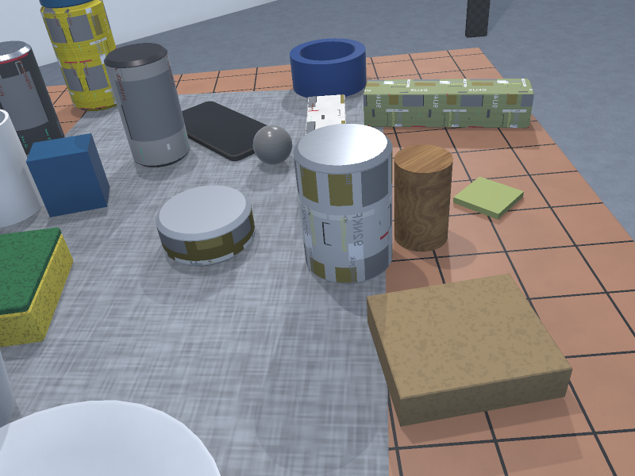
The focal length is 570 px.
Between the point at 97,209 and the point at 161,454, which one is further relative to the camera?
the point at 97,209

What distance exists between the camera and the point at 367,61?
0.870 m

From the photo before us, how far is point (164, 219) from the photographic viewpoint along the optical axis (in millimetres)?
498

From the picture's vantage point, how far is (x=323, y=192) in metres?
0.411

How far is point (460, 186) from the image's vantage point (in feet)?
1.868

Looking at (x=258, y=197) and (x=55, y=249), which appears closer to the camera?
(x=55, y=249)

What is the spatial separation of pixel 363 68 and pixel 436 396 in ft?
1.761

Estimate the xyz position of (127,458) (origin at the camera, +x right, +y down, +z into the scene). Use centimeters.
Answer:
(-11.3, 13.1, 34.0)

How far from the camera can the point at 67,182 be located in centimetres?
56.5

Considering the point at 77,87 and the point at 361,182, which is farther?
the point at 77,87

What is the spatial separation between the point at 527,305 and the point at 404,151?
0.162 metres

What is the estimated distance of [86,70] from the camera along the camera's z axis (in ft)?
2.482

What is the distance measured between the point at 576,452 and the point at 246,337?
229mm

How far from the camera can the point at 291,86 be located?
0.812 meters

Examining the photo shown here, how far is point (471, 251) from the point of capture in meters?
0.485

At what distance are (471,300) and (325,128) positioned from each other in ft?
0.562

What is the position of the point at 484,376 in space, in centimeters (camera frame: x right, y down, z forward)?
(10.0, 8.3, 34.5)

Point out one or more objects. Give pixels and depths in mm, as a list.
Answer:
- can (148, 103): 601 mm
- ball (272, 144): 604 mm
- block (69, 174): 561 mm
- box (463, 349): 363 mm
